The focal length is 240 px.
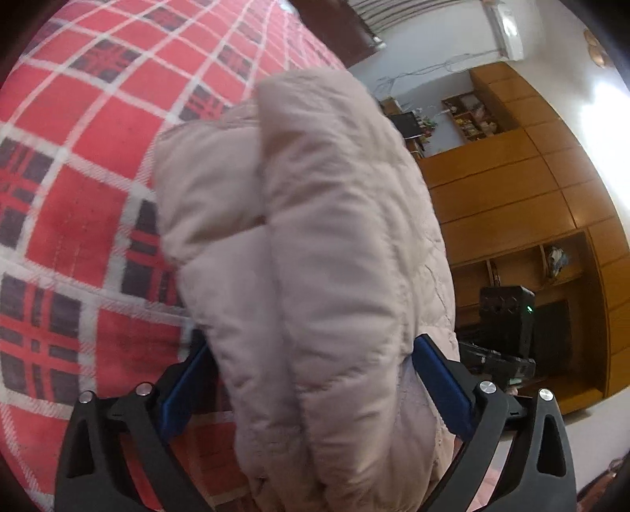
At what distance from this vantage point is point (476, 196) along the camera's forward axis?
1539 millimetres

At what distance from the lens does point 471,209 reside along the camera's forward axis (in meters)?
1.55

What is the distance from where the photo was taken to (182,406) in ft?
0.22

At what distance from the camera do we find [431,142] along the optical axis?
2.42 metres

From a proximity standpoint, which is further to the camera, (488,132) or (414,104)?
(414,104)

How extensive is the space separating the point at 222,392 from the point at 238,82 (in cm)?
21.6

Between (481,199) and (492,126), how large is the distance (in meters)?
1.25

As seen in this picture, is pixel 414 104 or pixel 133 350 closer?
pixel 133 350

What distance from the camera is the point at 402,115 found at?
2.01m

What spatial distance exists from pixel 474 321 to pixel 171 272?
7.474ft

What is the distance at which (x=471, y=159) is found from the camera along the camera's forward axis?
5.252 ft

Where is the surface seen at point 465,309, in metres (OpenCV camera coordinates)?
(1.264, 0.350, 1.744)

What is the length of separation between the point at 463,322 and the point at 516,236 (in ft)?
2.98

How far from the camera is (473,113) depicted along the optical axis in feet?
6.32

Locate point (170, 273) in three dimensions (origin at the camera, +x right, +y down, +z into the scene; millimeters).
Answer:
(-64, 2, 93)

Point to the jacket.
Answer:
(315, 243)

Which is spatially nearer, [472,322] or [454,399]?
[454,399]

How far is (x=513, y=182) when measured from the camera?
1329 millimetres
